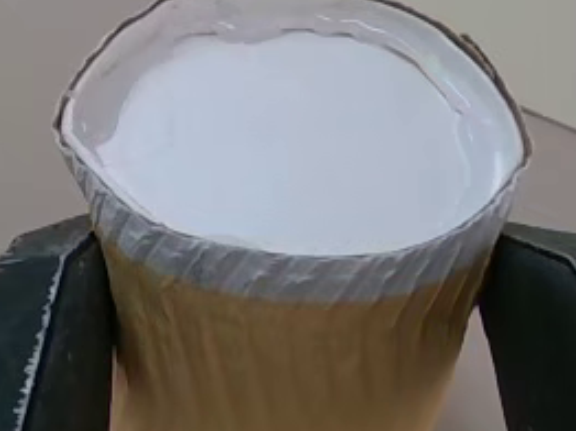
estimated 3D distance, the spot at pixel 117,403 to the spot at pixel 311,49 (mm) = 49
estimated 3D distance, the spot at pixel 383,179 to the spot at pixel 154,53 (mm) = 32
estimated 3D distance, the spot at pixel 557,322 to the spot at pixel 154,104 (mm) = 48
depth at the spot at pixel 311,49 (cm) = 10.9
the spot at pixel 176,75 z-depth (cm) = 10.1
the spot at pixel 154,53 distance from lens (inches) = 4.0
